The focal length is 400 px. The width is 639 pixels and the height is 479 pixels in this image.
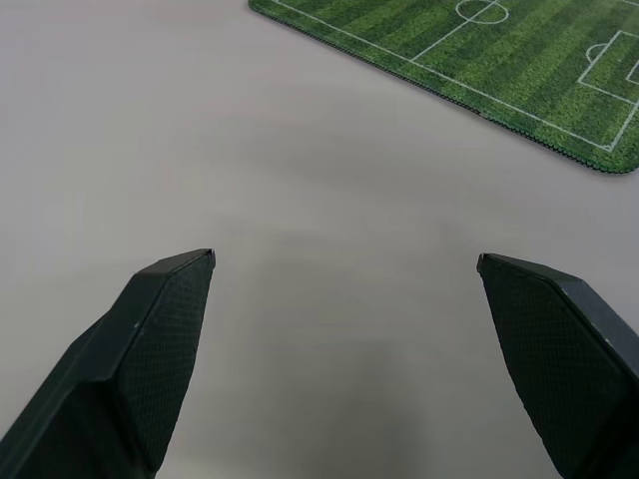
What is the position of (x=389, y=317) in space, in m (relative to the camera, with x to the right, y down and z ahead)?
(0.022, 0.024, 0.123)

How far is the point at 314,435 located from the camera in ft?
0.334

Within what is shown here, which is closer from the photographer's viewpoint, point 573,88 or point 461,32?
point 573,88

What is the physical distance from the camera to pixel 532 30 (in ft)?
0.777

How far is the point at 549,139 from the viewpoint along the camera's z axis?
17.3cm

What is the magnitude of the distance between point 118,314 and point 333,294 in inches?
2.87

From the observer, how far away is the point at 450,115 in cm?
18.5

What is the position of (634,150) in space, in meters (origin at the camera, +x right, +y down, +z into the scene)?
(0.138, -0.040, 0.171)

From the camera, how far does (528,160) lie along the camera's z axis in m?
0.168

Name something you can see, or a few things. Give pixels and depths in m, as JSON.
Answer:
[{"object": "mat", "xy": [479, 61], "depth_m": 0.212}]

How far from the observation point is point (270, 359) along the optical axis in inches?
4.40

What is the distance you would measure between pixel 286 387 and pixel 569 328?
0.233ft

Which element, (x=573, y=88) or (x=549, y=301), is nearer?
(x=549, y=301)

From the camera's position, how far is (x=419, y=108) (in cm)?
18.9

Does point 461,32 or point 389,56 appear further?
point 461,32

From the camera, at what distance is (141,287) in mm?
72

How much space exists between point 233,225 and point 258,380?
0.060 m

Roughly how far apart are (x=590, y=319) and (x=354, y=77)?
0.172 metres
